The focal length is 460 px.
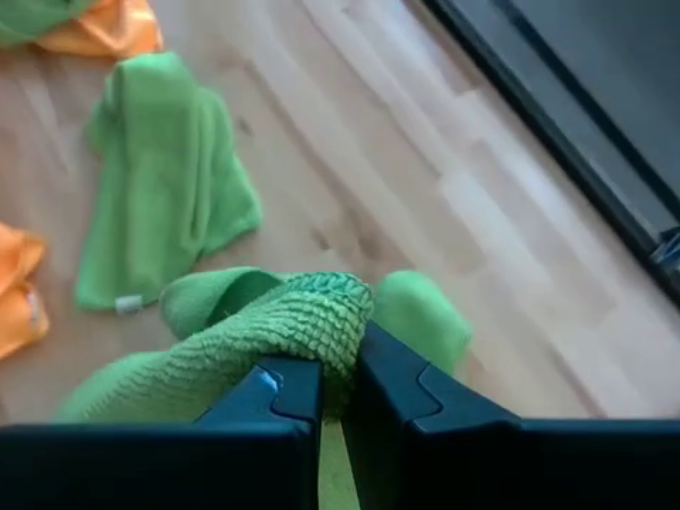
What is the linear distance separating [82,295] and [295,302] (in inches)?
13.77

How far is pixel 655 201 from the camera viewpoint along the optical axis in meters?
1.676

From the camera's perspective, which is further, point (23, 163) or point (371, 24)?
point (371, 24)

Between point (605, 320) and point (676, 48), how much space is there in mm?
1966

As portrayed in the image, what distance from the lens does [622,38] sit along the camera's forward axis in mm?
1880

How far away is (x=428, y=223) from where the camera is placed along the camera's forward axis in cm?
48.0

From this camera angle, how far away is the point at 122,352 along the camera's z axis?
14.97 inches

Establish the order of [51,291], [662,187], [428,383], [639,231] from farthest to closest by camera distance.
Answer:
1. [662,187]
2. [639,231]
3. [51,291]
4. [428,383]

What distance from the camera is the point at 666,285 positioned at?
19.85 inches

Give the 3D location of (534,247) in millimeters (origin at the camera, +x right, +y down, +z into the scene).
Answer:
(199, -8, 498)

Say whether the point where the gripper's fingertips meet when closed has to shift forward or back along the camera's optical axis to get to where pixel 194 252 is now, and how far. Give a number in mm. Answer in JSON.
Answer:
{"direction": "forward", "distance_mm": 295}

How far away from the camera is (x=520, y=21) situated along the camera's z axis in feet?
5.914

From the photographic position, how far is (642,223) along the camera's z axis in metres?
0.519

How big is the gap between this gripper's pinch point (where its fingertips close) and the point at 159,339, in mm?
326

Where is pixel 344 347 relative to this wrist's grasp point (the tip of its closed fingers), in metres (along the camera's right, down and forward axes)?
(0.002, -0.001, -0.026)

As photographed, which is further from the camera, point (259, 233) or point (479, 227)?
point (479, 227)

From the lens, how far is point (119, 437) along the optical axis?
32 millimetres

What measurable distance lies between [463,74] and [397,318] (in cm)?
35.2

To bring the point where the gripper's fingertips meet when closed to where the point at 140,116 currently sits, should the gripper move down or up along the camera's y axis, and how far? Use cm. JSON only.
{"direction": "up", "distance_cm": 14.2}

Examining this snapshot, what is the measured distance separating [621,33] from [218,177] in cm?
204.1

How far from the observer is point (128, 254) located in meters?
0.389

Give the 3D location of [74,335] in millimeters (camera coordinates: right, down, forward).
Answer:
(-229, 69, 375)

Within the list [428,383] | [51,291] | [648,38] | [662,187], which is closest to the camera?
[428,383]

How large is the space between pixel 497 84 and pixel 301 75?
227 millimetres

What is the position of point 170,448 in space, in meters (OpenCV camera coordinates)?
(-0.012, 0.014, 0.032)

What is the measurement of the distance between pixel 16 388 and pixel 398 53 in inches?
20.19
